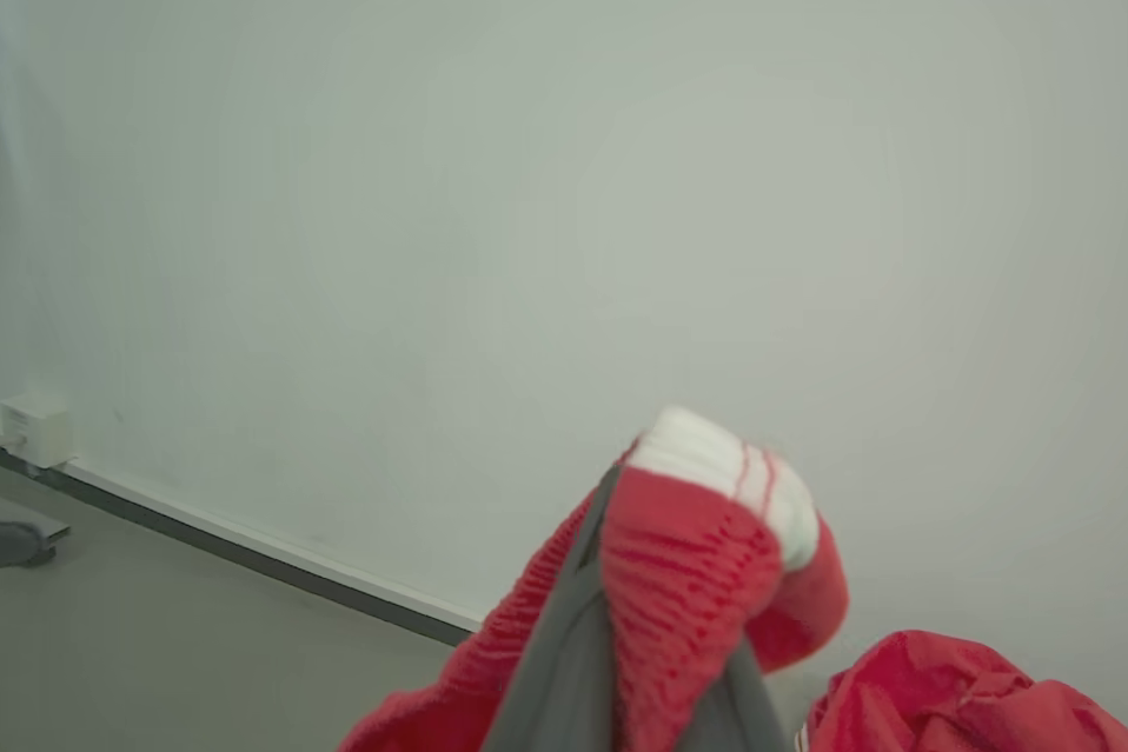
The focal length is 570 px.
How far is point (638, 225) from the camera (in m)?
0.58
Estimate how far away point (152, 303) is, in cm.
75.1
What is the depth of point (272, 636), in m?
0.78
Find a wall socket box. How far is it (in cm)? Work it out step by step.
Position in the image: (34, 430)
Opposite edges: (37, 393), (37, 467)
Size in pixels = 467 - 393 = 74 px
Physical size ~ 11.5 cm
Depth = focal length * physical size / size in pixels = 570 * 11.5 / 74 = 88.6 cm
